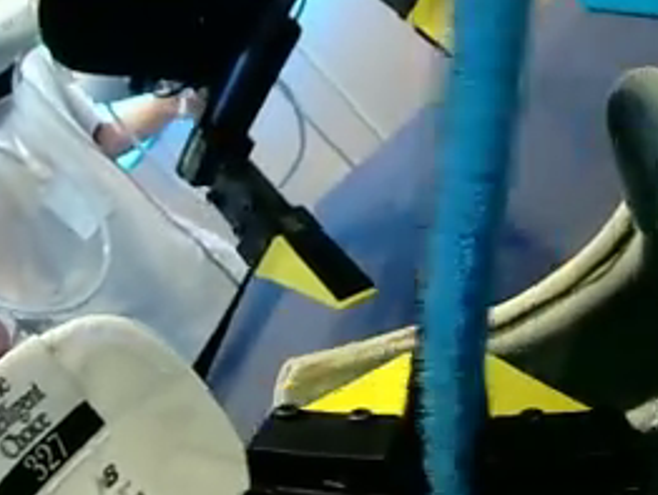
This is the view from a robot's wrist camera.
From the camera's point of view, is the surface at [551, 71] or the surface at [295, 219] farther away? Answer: the surface at [551, 71]
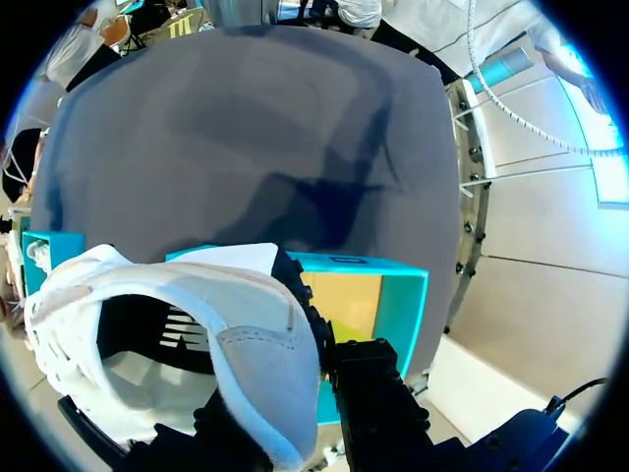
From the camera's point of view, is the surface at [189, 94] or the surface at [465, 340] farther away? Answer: the surface at [465, 340]
